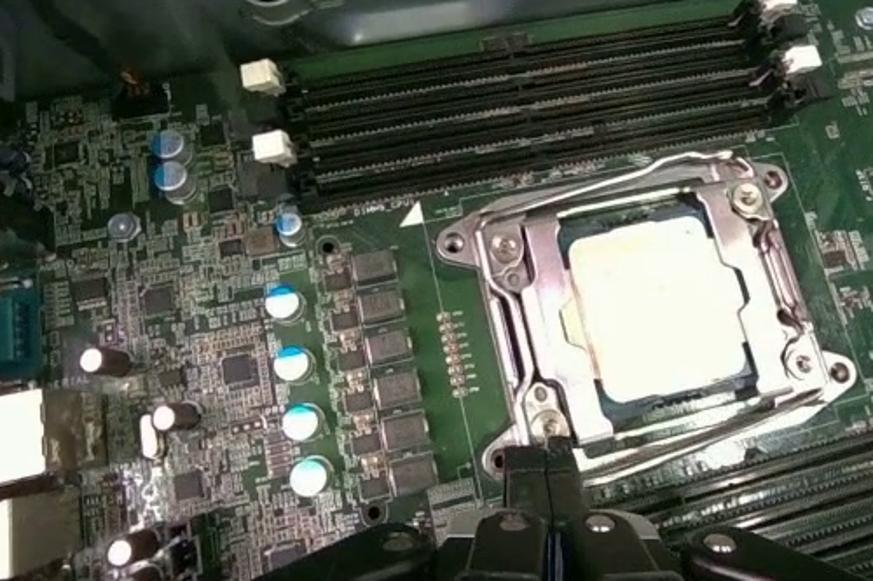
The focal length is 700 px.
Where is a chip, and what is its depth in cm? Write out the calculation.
Pixel: (372, 267)
Edge pixels: (351, 270), (394, 264)
Span in the image = √((394 - 351)² + (270 - 264)²) = 43 px
Real span ≈ 1.1 cm
Depth = focal length × real span / span in the image = 700 × 1.1 / 43 = 17.9 cm
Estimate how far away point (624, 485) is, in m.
0.17
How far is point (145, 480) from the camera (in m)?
0.16
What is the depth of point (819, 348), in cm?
18.2
